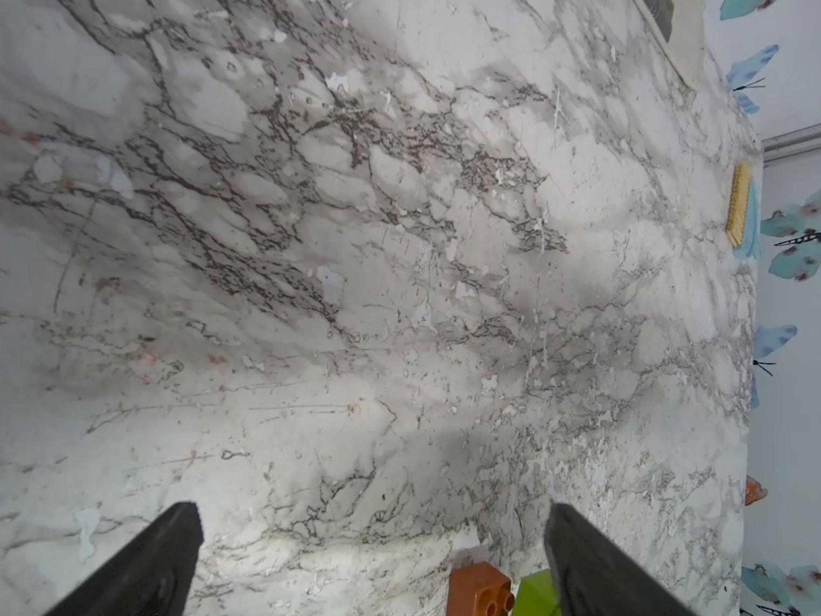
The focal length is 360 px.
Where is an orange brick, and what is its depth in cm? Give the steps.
Position in the image: (480, 595)
Edges: (448, 596), (514, 596)
Size in pixels = 514 - 448 = 66 px
Actual size ~ 3.6 cm
Depth = focal length * actual size / size in pixels = 360 * 3.6 / 66 = 19.6 cm
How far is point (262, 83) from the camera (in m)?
0.151
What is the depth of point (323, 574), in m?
0.168
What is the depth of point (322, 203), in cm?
16.7
